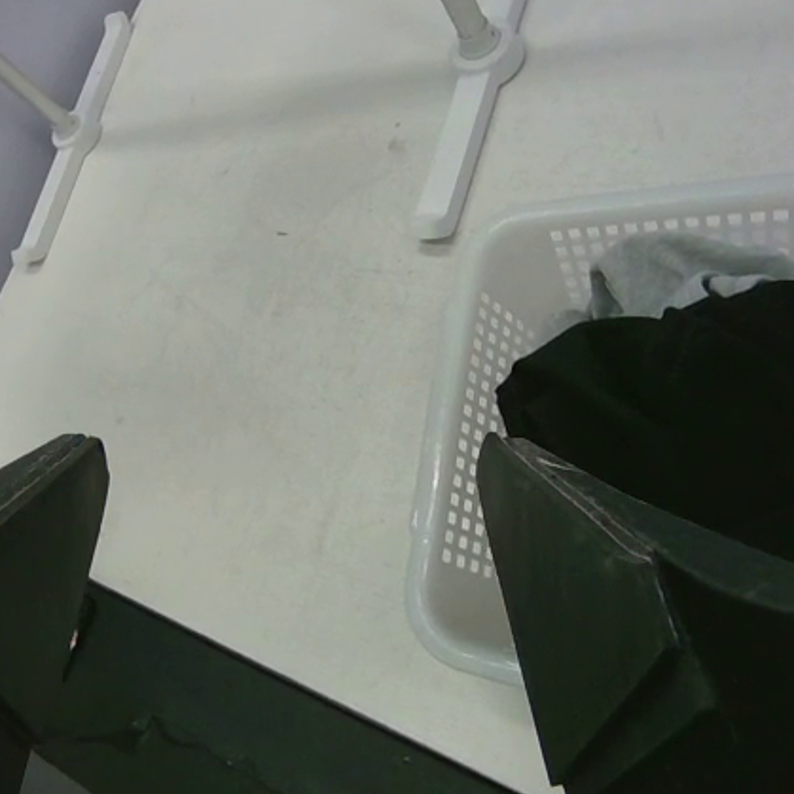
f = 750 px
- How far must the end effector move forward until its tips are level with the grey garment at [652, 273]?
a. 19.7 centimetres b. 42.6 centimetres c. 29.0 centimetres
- a. 19.7 centimetres
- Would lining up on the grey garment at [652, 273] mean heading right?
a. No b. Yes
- b. Yes
